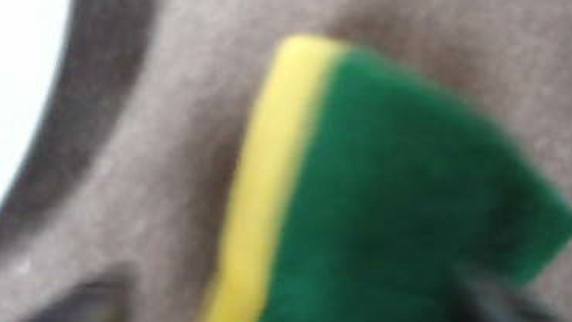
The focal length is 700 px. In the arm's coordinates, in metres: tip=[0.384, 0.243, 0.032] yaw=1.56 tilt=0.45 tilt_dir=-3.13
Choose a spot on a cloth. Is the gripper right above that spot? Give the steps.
Cloth: pixel (370, 316)
Going straight down, the gripper lands at: (296, 278)
Offset right in the picture ≈ 0.014 m
Offset up in the picture ≈ -0.007 m
Picture right, in the arm's axes = (cos(yaw), sin(yaw)) = (cos(1.56), sin(1.56)) = (0.011, 1.000)
Picture up, in the arm's axes = (-sin(yaw), cos(yaw)) = (-1.000, 0.011)
Move = offset right · picture right + offset up · picture up = 0.014 · (0.011, 1.000) + (-0.007) · (-1.000, 0.011) = (0.007, 0.014) m
Target = tip + move = (0.384, 0.243) + (0.007, 0.014) = (0.391, 0.257) m
Distance to move = √(0.007² + 0.014²) = 0.016 m
Lined up (within 0.02 m)? 0.016 < 0.02, so yes
